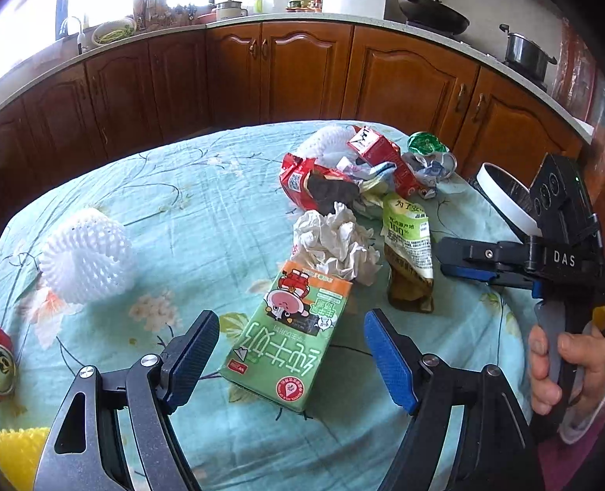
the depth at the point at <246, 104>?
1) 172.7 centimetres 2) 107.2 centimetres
2)
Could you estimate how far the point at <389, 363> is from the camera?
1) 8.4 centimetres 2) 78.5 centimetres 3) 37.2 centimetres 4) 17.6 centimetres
1)
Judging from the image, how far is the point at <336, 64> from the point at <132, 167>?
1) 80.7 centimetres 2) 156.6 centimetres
1)
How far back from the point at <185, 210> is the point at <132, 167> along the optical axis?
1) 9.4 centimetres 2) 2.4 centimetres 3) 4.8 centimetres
3)
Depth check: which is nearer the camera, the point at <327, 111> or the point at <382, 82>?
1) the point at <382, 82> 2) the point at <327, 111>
1)
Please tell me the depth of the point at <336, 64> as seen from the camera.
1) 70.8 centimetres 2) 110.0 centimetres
1)
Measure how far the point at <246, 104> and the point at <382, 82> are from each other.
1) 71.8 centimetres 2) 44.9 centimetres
1)
